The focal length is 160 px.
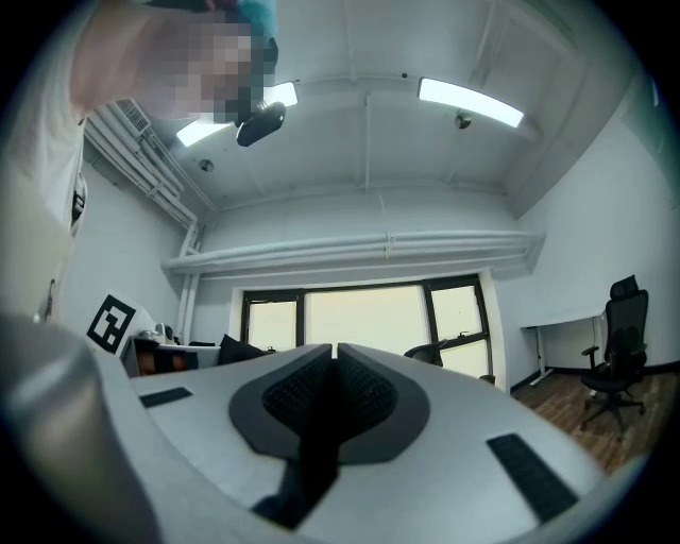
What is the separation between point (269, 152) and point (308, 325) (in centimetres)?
233.0

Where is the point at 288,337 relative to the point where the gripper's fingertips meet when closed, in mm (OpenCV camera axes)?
(-691, 857, 1899)

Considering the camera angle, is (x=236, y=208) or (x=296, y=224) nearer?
(x=296, y=224)

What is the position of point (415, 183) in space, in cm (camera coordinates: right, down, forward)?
(114.7, -131.5, 214.7)

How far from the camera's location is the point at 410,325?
1942 millimetres

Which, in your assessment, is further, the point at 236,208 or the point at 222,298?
the point at 236,208

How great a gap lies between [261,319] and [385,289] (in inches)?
70.35

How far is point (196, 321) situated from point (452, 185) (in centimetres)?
441.4

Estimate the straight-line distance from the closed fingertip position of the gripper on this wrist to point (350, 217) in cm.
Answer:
204.8

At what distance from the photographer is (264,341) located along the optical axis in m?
2.01

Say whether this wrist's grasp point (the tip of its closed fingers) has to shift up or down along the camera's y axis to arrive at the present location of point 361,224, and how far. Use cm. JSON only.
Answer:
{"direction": "up", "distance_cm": 61.7}

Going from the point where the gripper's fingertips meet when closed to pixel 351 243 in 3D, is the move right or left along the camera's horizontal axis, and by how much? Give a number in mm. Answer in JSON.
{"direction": "right", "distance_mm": 104}

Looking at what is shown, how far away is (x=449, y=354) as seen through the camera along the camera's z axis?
5.618ft

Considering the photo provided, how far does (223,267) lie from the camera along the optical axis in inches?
69.44

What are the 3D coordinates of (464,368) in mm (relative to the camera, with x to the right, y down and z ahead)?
(1647, 1310, 1617)

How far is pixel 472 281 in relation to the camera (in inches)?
77.83

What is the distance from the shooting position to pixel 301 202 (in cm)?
217.1

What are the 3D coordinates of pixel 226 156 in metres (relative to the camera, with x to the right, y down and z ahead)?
(-1.524, -1.514, 1.623)

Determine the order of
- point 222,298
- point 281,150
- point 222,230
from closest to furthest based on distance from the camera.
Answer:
point 281,150 → point 222,298 → point 222,230

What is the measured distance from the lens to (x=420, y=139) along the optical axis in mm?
1600

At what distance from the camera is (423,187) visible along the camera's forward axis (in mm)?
2137

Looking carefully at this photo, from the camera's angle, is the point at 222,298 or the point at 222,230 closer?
the point at 222,298

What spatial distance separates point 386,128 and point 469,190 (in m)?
1.73

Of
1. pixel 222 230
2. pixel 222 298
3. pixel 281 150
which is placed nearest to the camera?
pixel 281 150

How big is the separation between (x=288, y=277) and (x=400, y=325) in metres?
1.56

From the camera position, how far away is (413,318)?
1971mm

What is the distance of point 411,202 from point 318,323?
209.9 cm
